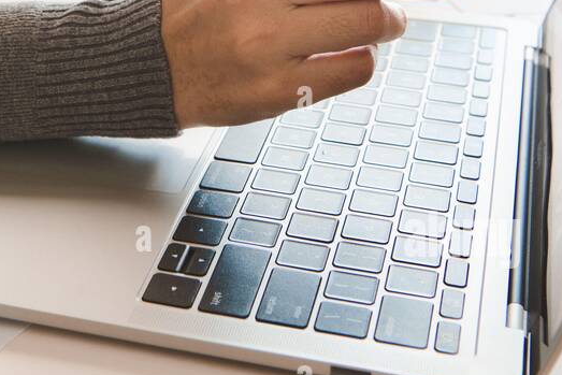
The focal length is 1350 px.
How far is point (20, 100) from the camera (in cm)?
53.3
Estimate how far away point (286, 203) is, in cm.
50.2
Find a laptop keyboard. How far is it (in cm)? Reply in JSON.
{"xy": [350, 203], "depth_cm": 50.2}
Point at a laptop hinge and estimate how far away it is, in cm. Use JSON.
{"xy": [531, 214], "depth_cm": 49.2}
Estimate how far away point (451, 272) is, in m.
0.462
